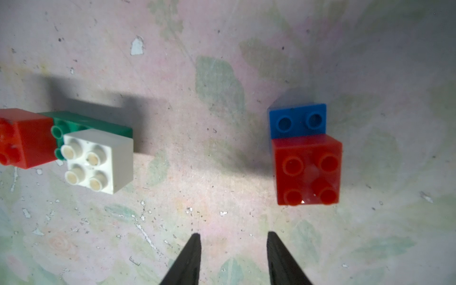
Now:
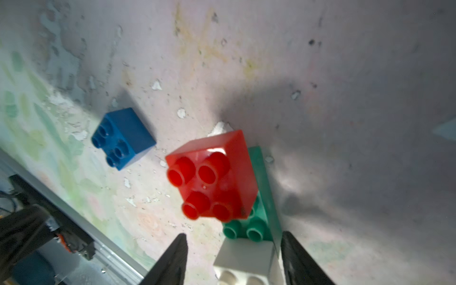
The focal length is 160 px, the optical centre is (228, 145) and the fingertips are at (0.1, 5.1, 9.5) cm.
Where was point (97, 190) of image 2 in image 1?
[10, 243]
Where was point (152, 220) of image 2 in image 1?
[61, 239]
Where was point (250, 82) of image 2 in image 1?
[49, 76]
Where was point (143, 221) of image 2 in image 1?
[56, 247]
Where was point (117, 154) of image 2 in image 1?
out of view
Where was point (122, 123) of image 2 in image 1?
out of view
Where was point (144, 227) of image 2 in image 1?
[60, 253]
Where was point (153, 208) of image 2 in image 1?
[55, 224]
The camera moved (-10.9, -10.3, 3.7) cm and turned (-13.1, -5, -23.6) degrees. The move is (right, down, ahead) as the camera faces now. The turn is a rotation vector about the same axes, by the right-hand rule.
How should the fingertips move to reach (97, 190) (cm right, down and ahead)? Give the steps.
Same point in image 1: (10, 243)
Lens distortion: small
With the camera's turn undone = (10, 243) rotated by (13.1, 5, 23.6) degrees = (43, 116)
Disparity in y = 116 − 190 = -74 px
Pixels from centre = 116 − 145 = -29 px
Depth = (focal length × move down − pixels from centre × move ahead) / disparity = (160 × (-10.3) − (-29) × 3.7) / (-74) = (-1648 − (-107.3)) / (-74) = -1540.7 / (-74) = 20.8 cm
Right of the camera ≈ -17.1 cm
Down from the camera ≈ 5.5 cm
From the fingertips = (right, down, depth) − fingertips = (-17.1, 5.5, 20.8) − (0.1, 5.1, 9.5) = (-17.2, 0.4, 11.3) cm
Between the fingers? no
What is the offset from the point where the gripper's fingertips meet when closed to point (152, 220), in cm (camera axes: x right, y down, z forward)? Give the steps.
Same point in image 1: (61, 239)
Lens distortion: small
With the camera's turn undone = (61, 239) rotated by (13.1, 5, 23.6) degrees = (82, 131)
Disparity in y = 131 − 220 = -89 px
Pixels from centre = 131 − 145 = -14 px
Depth = (focal length × move down − pixels from centre × move ahead) / disparity = (160 × (-10.3) − (-14) × 3.7) / (-89) = (-1648 − (-51.8)) / (-89) = -1596.2 / (-89) = 17.9 cm
Right of the camera ≈ -8.6 cm
Down from the camera ≈ 7.8 cm
From the fingertips = (right, down, depth) − fingertips = (-8.6, 7.8, 17.9) − (0.1, 5.1, 9.5) = (-8.7, 2.7, 8.4) cm
Between the fingers? no
